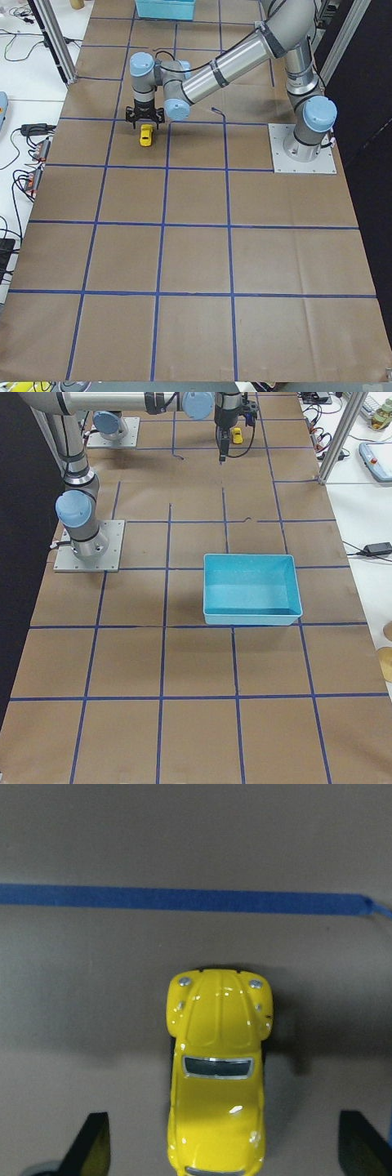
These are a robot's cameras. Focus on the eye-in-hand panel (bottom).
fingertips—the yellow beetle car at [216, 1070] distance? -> approx 2.0 centimetres
